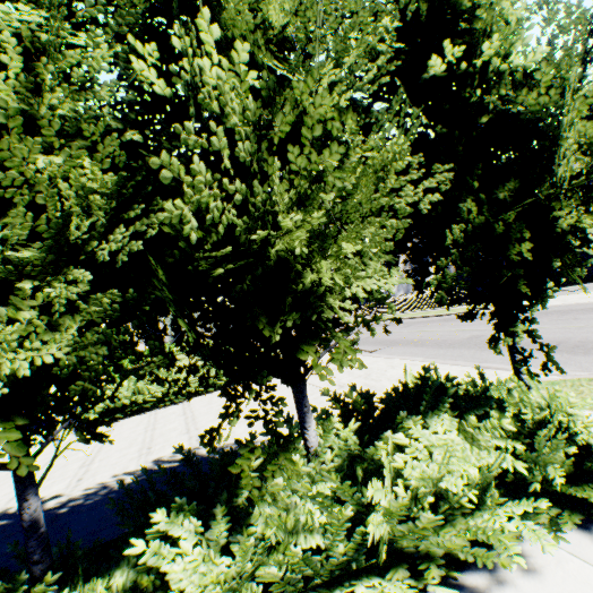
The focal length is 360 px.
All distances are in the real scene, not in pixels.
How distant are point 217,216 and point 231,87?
77 centimetres

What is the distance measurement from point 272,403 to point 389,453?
1341mm

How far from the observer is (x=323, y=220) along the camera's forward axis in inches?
102

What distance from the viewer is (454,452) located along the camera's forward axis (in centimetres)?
381

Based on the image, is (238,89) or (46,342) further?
(46,342)

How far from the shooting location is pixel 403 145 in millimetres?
3247

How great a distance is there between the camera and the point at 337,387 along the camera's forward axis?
11.2m

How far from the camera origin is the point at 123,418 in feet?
47.0

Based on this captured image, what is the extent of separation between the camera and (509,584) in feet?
10.0

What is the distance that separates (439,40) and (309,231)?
3900 millimetres

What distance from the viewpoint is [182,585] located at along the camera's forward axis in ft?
9.00

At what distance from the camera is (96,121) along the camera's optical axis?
306cm

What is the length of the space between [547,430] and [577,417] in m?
0.84

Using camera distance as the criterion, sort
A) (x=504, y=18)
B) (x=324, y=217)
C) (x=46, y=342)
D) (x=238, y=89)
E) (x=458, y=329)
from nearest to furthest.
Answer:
(x=238, y=89), (x=324, y=217), (x=46, y=342), (x=504, y=18), (x=458, y=329)

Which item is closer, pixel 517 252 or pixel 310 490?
pixel 310 490

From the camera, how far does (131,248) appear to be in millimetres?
2391

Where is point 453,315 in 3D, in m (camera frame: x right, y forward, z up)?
(9.57, 22.72, -1.09)

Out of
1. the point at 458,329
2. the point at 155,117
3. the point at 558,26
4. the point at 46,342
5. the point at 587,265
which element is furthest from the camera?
the point at 458,329

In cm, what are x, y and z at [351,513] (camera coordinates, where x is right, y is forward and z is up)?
(40, 280, -163)

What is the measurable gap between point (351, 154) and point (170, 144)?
1743mm

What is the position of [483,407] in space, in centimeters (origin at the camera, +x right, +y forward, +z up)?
(200, 402, -119)

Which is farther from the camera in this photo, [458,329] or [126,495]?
[458,329]

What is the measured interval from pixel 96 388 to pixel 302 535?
203 cm
